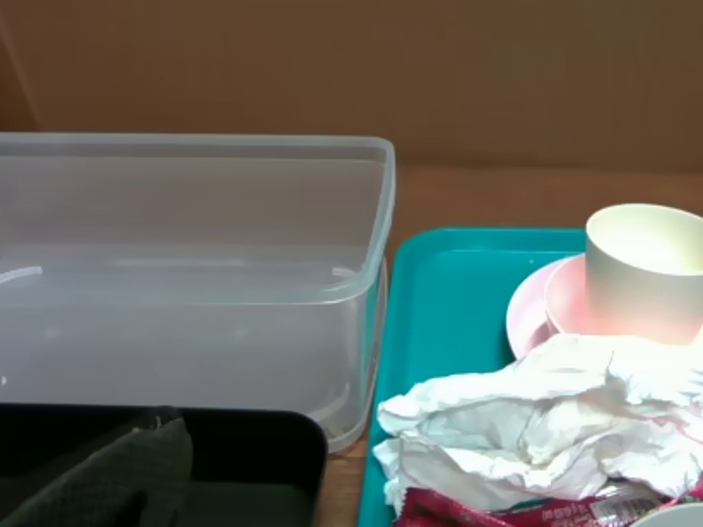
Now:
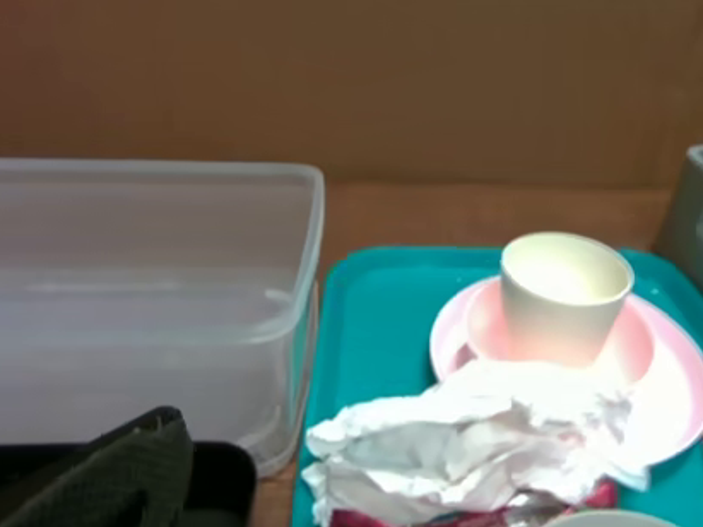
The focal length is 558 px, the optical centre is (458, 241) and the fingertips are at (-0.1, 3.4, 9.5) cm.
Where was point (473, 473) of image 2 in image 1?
[559, 456]
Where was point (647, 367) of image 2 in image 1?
out of view
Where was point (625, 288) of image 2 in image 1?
out of view
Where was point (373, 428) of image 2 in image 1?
[450, 403]
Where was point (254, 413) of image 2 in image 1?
[322, 387]
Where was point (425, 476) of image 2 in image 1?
[505, 458]
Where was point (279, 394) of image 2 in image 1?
[350, 366]
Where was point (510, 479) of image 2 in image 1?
[600, 465]
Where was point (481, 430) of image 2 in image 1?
[568, 409]
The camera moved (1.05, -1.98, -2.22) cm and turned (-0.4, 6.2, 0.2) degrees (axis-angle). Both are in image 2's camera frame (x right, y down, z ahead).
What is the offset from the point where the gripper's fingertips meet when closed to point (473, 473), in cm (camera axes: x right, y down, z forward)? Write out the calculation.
Match in image 1: (559, 456)
Lens distortion: small
With the camera's turn undone = (559, 456) rotated by (0.4, -6.2, -0.2) degrees = (498, 448)
Shift in x = 498 - 473 = 25 px
Pixels from centre = 498 - 458 = 40 px
Depth = (focal length · move right - pixels from centre · move ahead) / shift = (558 · 1.05 - 40 · (-2.22)) / 25 = (585.9 - (-88.8)) / 25 = 674.7 / 25 = 27.0 cm
Right of the camera = (x - centre x) · depth / focal length = (473 - 458) · 27.0 / 558 = 0.7 cm
Down from the camera = (y - centre y) · depth / focal length = (473 - 241) · 27.0 / 558 = 11.2 cm
From the fingertips = (right, down, depth) - fingertips = (0.7, 11.2, 27.0) - (-0.1, 3.4, 9.5) = (0.8, 7.8, 17.5) cm
Between the fingers? no
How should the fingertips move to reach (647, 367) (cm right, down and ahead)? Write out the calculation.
Match in image 1: out of view, so can't triangulate
Depth by eye ≈ 31.9 cm
Right of the camera = (x - centre x) · depth / focal length = (647 - 458) · 31.9 / 558 = 10.8 cm
Down from the camera = (y - centre y) · depth / focal length = (367 - 241) · 31.9 / 558 = 7.2 cm
From the fingertips = (right, down, depth) - fingertips = (10.8, 7.2, 31.9) - (-0.1, 3.4, 9.5) = (10.9, 3.8, 22.4) cm
Between the fingers? no
